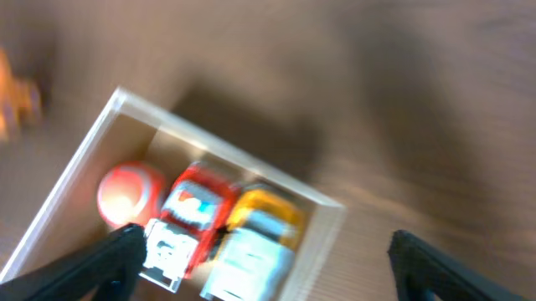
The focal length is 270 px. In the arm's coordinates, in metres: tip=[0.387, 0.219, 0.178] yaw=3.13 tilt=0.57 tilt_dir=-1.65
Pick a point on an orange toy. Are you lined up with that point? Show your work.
Orange toy: pixel (19, 92)
Spot straight below the gripper: (258, 213)
Gap right in the image ≈ -0.235 m
Gap up in the image ≈ 0.110 m
Image right, in the arm's axes = (cos(yaw), sin(yaw)) = (cos(3.13), sin(3.13)) = (-1.000, 0.012)
Image up, in the arm's axes = (-sin(yaw), cos(yaw)) = (-0.012, -1.000)
Move = gap right · image right + gap up · image up = -0.235 · (-1.000, 0.012) + 0.110 · (-0.012, -1.000) = (0.234, -0.113) m
Goal = tip + move = (0.387, 0.219) + (0.234, -0.113) = (0.621, 0.106) m
Length of the move = √(0.234² + (-0.113)²) = 0.260 m
Lined up (within 0.02 m)? 0.260 ≥ 0.02, so no
